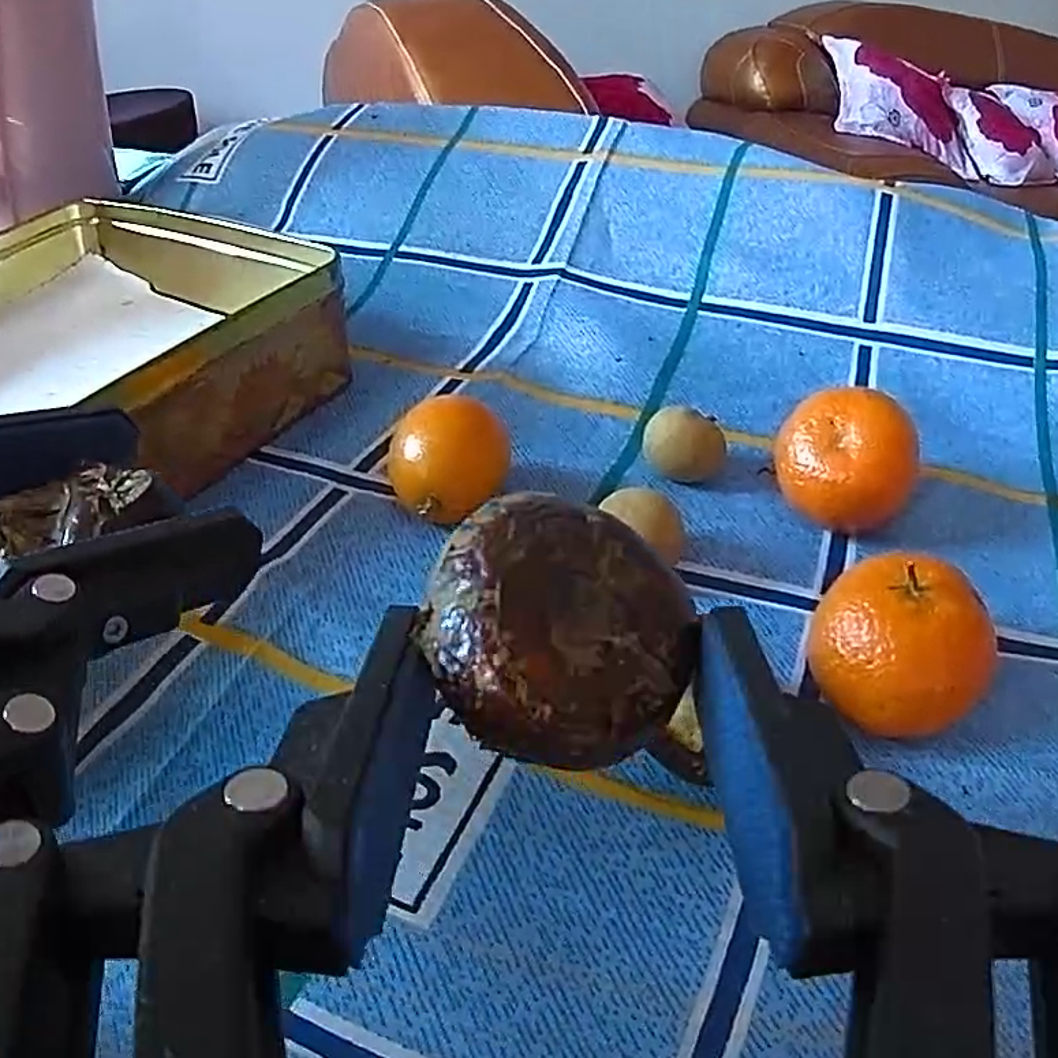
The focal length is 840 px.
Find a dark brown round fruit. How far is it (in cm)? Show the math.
Pixel: (560, 642)
Edge pixels: (428, 589), (688, 680)
Size in pixels = √((688 - 428)² + (680 - 589)²) = 275 px
Real size ≈ 3.7 cm
Depth = focal length × real size / size in pixels = 840 × 3.7 / 275 = 11.3 cm
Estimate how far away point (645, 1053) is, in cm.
12.0
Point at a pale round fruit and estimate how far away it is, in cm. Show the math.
Pixel: (681, 438)
Edge pixels: (642, 444), (725, 444)
Size in pixels = 725 - 642 = 83 px
Real size ≈ 2.7 cm
Depth = focal length × real size / size in pixels = 840 × 2.7 / 83 = 27.3 cm
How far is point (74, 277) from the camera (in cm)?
38.0
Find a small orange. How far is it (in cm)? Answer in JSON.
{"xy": [901, 642], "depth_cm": 17.6}
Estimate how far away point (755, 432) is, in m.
0.301
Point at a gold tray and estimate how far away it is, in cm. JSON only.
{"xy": [272, 352], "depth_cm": 28.1}
